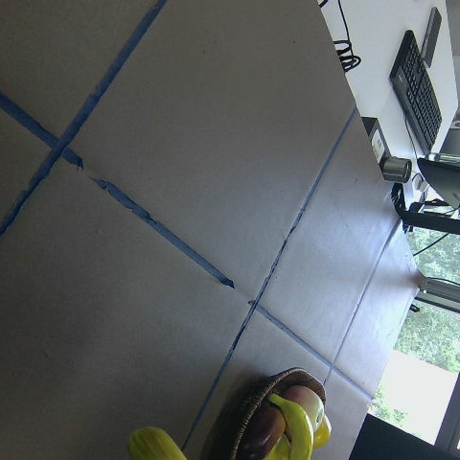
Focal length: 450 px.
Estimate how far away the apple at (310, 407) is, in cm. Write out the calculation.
Actual span ≈ 8.0 cm
Opposite edges: (291, 386), (322, 420)
Span in pixels = sqrt((322 - 291)^2 + (420 - 386)^2) = 46 px
Depth = focal length * actual span / span in pixels = 450 * 8.0 / 46 = 78.3 cm
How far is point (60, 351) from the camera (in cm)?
43.1
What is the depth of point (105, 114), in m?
0.41
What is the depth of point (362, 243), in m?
0.97
